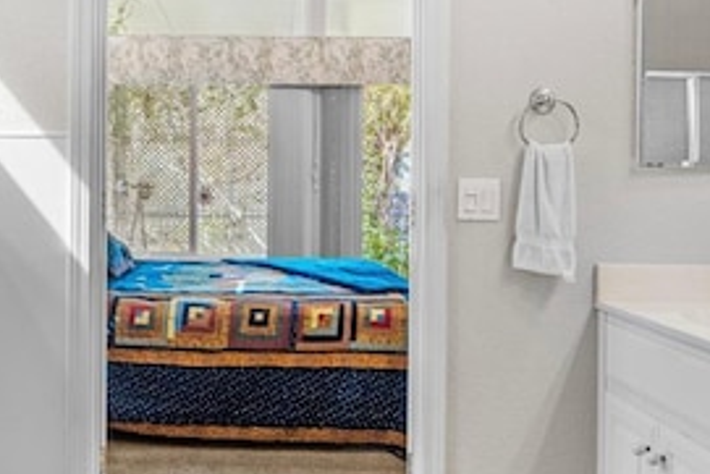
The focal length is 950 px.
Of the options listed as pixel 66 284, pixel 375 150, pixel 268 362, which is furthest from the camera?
pixel 375 150

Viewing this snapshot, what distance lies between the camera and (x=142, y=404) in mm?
3777

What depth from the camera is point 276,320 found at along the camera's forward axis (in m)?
3.85

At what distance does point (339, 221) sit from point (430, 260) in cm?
414

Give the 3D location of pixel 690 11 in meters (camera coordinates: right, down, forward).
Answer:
(0.88, -0.60, 2.63)

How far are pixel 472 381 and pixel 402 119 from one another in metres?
4.19

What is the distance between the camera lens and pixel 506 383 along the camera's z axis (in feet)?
8.65

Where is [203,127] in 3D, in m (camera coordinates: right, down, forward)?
(-1.07, -0.77, 6.56)

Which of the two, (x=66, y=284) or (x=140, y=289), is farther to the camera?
(x=140, y=289)

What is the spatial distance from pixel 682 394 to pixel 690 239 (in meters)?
0.67

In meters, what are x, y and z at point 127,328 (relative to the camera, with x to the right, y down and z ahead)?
(-0.93, 0.37, 3.81)

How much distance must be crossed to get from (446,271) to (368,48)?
4044mm

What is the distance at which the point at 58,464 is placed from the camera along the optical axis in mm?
2543

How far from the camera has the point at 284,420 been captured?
3.82 m

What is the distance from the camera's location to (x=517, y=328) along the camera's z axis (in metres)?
2.63

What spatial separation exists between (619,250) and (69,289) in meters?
1.49

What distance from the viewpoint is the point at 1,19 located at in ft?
8.12

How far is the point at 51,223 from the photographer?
8.27ft

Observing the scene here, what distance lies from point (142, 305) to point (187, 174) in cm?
280

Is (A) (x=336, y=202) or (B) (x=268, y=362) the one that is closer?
(B) (x=268, y=362)

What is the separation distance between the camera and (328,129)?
6681 millimetres

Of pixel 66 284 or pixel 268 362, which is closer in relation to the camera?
pixel 66 284

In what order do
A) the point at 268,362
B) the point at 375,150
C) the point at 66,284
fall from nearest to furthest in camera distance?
the point at 66,284 → the point at 268,362 → the point at 375,150
